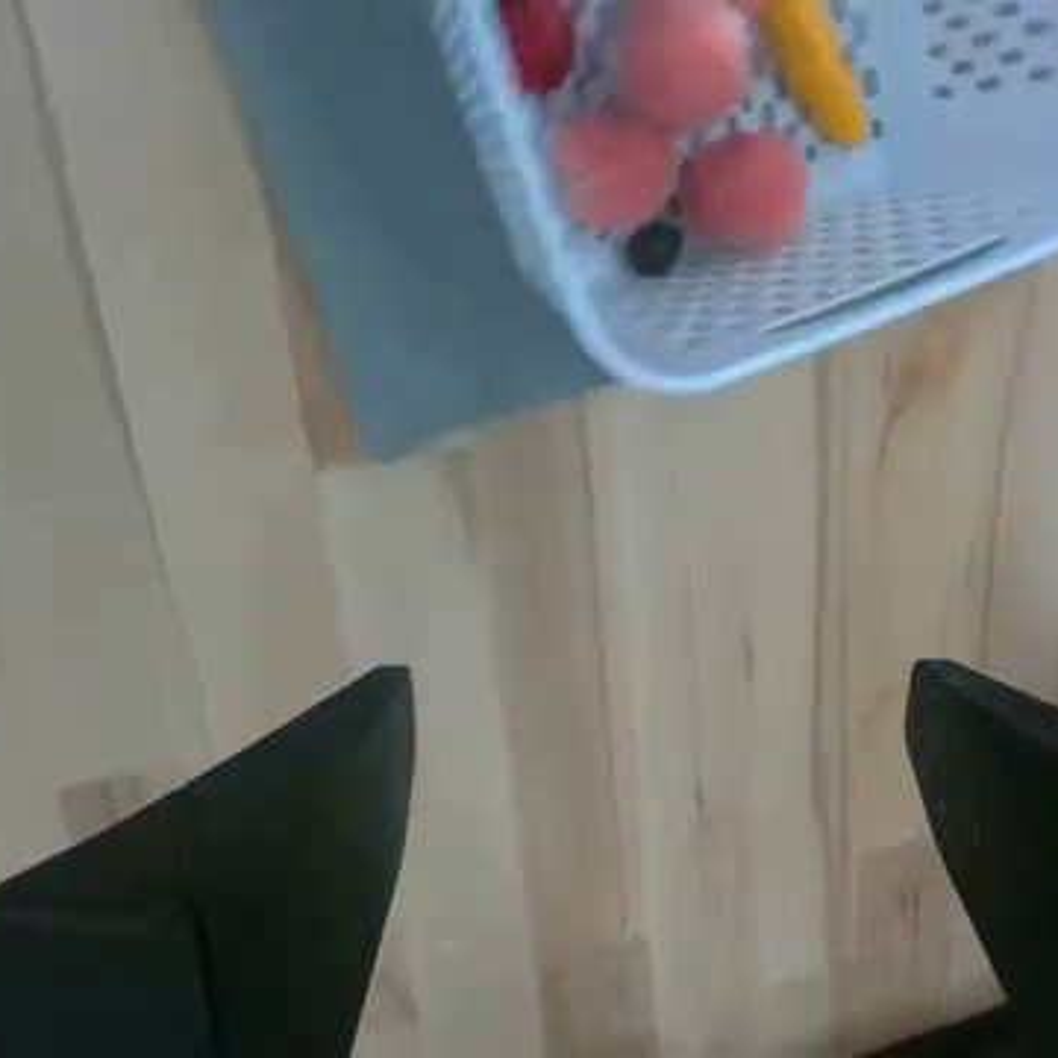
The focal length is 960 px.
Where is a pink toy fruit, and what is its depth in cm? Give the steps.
Pixel: (742, 186)
Endpoints: (683, 191), (806, 191)
Span in the image = 806 - 683 = 123 px
Actual span ≈ 3.2 cm
Distance from the camera = focal length * actual span / span in the image = 960 * 3.2 / 123 = 25.0 cm
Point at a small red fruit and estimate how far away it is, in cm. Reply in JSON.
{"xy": [548, 45], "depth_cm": 23.1}
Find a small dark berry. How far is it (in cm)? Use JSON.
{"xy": [650, 251], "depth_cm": 25.9}
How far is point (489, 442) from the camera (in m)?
0.28
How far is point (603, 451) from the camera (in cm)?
28.8
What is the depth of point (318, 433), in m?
0.26
